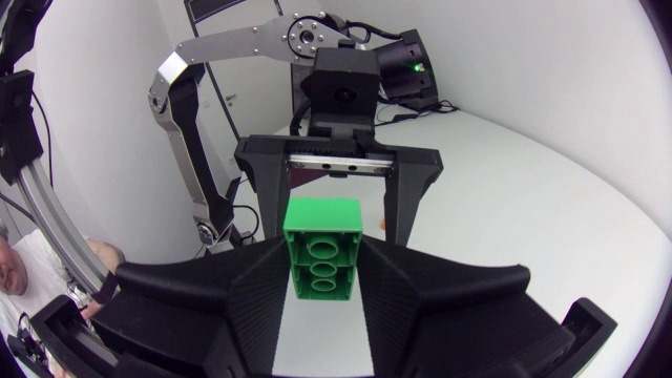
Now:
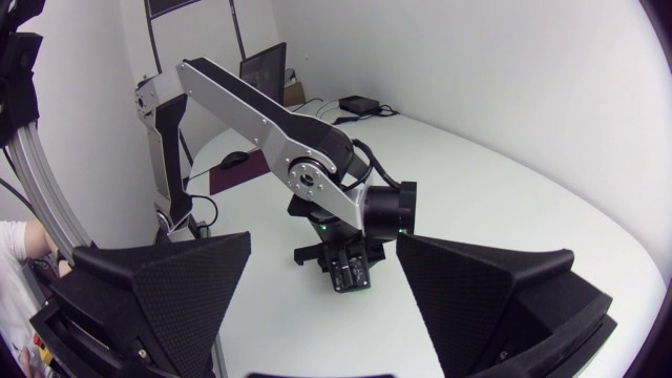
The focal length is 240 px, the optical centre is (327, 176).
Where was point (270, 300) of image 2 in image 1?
[308, 323]
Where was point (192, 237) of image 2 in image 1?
[231, 247]
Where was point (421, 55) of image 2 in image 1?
[477, 44]
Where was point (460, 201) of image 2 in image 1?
[525, 215]
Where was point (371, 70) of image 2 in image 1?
hidden
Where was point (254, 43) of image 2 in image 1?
hidden
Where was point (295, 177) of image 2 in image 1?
moved
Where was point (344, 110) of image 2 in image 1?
[403, 107]
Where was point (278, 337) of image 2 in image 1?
[311, 364]
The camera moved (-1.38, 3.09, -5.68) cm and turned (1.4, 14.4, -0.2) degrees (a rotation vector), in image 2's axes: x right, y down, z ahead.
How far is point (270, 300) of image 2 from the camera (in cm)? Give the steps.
Match in image 1: (308, 323)
Lens distortion: too large to triangulate
Depth by eye ≈ 37.1 cm
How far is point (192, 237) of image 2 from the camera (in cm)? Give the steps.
Match in image 1: (231, 247)
Lens distortion: too large to triangulate
Depth by eye ≈ 46.0 cm
